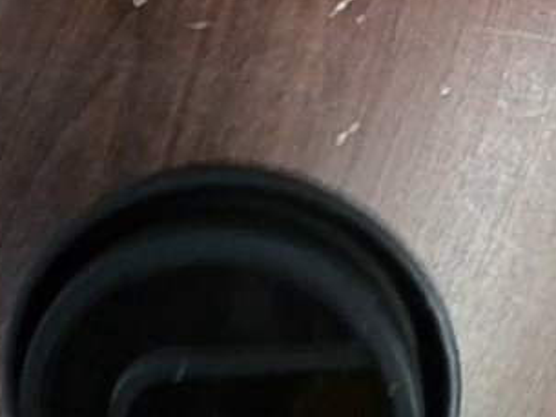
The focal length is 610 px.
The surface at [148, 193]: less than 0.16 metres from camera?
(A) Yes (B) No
A

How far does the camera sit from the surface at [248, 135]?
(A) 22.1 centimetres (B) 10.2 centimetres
A

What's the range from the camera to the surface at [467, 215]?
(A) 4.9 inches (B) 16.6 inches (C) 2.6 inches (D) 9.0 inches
D

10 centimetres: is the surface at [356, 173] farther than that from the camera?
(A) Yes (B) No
A

